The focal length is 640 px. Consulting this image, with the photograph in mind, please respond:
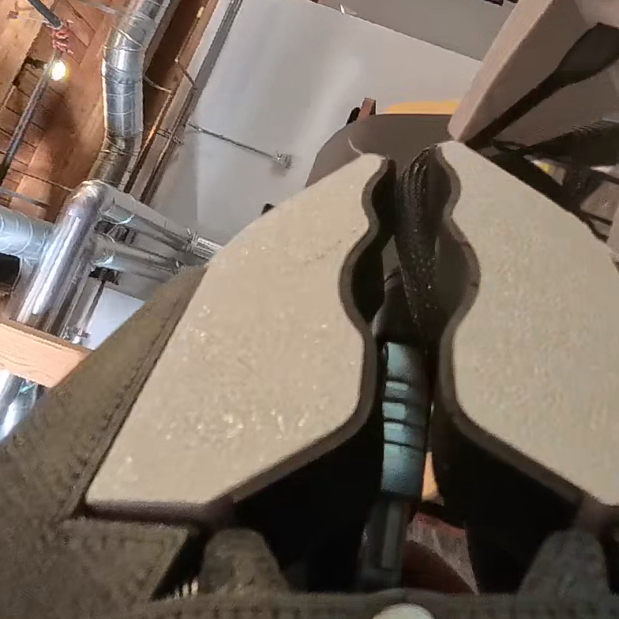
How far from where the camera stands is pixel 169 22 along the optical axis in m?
4.430

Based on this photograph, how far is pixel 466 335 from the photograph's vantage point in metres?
0.081

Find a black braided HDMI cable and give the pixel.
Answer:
(418, 236)

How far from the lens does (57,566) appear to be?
0.067 meters

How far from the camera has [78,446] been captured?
0.252ft

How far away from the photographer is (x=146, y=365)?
8.4 cm

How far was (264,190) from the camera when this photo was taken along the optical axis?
498.3 centimetres
